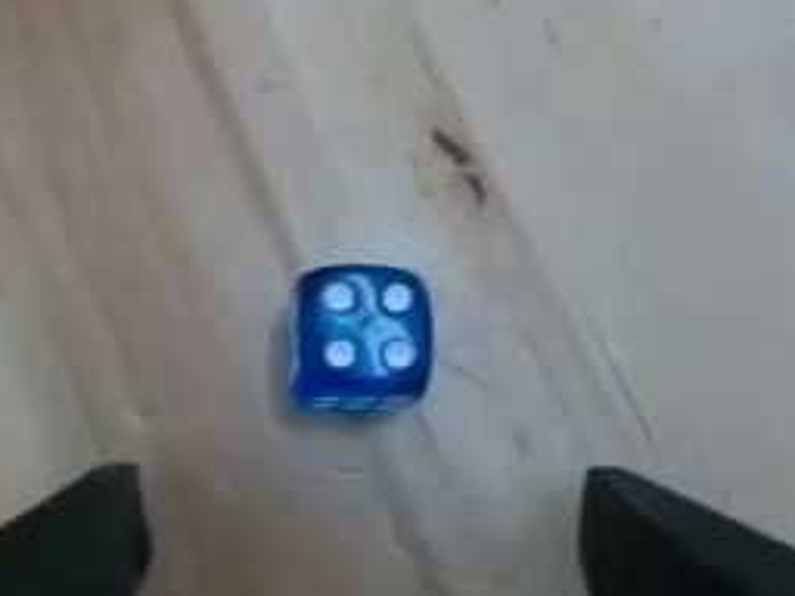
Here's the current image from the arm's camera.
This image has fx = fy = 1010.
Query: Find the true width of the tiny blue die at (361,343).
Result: Around 15 mm, I'd say.
